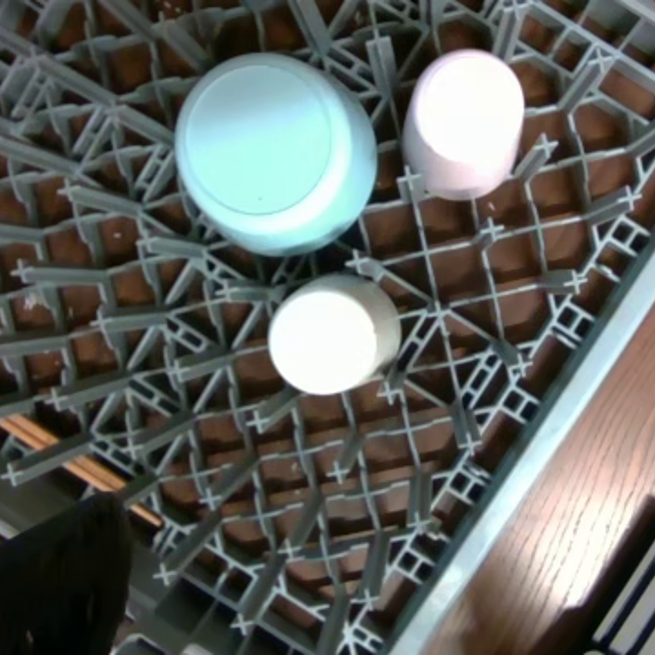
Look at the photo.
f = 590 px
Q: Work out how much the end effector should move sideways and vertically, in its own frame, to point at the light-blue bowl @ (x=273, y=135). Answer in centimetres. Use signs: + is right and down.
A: -7.6, -3.2
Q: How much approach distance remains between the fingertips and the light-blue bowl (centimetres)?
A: 26.1
